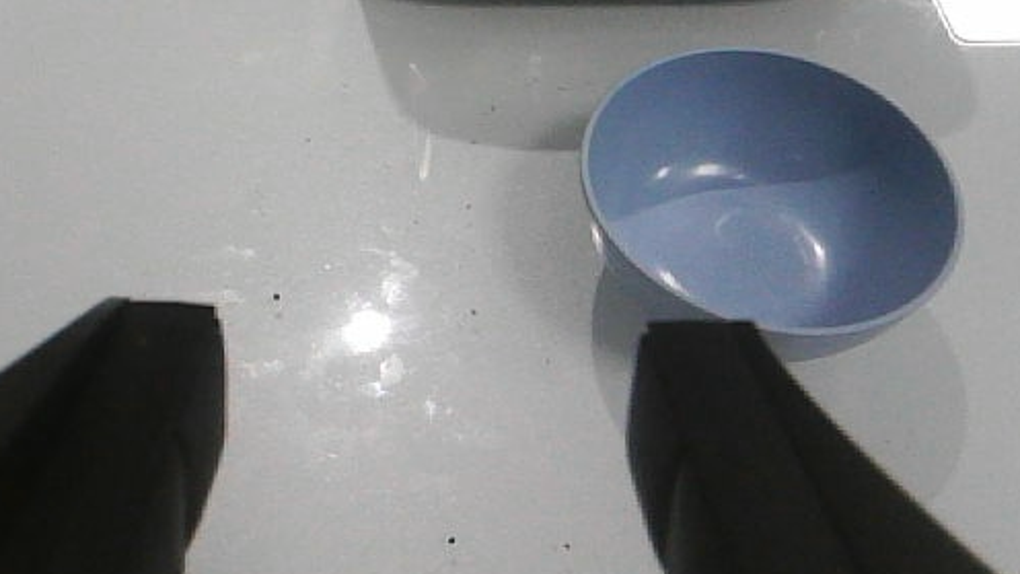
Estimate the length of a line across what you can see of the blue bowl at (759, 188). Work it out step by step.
Actual size ~ 13.2 cm
Edge pixels: (582, 162), (958, 221)
Size in pixels = sqrt((958 - 582)**2 + (221 - 162)**2) = 381 px
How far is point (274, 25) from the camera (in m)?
0.51
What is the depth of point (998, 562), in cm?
33.4
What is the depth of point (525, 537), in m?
0.34
